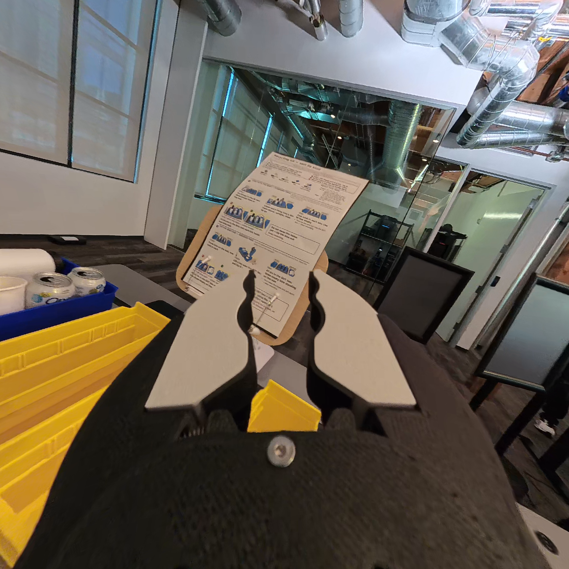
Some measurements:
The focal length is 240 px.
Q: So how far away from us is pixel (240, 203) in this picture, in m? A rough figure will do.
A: 0.59
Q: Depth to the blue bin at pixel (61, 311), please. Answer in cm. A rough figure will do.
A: 44
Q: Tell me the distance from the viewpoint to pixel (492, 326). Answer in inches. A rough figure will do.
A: 145
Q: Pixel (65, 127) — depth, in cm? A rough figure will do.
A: 232
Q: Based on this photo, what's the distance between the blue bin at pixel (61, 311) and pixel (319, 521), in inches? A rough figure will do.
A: 23
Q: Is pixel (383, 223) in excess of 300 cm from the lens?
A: Yes
